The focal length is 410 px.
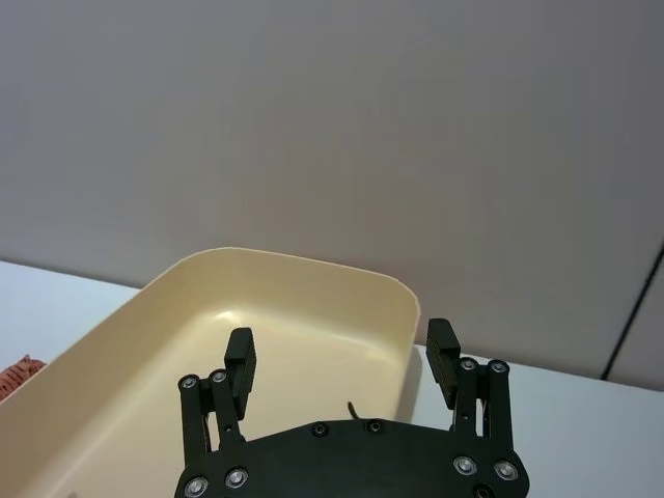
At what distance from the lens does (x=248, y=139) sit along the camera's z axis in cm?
34.5

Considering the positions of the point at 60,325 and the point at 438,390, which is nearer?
the point at 438,390

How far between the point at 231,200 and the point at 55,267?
316 mm

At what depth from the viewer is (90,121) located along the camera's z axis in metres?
0.385

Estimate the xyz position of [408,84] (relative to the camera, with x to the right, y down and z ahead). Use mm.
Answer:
(54, -114, 281)

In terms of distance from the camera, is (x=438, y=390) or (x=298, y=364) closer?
(x=438, y=390)

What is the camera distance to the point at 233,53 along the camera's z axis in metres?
0.306

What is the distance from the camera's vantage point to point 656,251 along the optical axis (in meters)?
0.292

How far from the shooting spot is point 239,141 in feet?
1.143

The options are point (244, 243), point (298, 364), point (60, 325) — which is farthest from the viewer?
point (60, 325)

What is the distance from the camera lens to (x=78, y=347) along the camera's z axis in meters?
0.314

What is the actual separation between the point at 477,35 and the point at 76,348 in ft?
1.184

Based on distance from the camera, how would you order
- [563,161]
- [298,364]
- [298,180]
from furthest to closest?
[298,364] → [298,180] → [563,161]

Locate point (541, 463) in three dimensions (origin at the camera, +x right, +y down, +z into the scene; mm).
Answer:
(158, 161, 304)

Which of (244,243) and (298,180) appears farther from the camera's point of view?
(244,243)

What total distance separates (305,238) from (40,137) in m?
0.294

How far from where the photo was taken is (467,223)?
32.6 cm

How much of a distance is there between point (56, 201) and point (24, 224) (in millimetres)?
85

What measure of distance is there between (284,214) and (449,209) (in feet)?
0.481

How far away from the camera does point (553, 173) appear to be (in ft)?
0.932

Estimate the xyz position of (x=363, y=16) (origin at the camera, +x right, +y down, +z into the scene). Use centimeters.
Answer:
(2.2, -15.3, 26.6)

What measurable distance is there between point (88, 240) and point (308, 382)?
0.324 meters

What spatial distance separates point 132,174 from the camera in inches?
16.05
